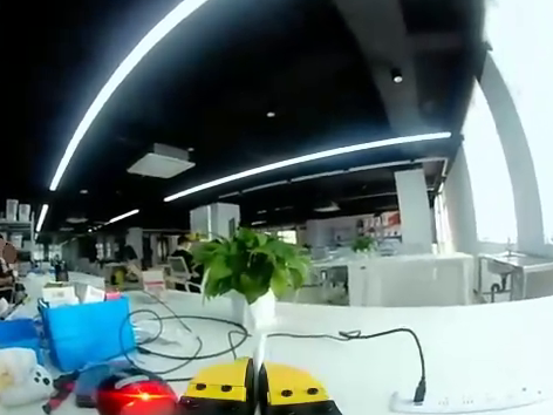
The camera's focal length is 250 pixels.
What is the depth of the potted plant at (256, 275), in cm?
73.3
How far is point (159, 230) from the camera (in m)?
5.028
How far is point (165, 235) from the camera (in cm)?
490.2
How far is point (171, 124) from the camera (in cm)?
290.2
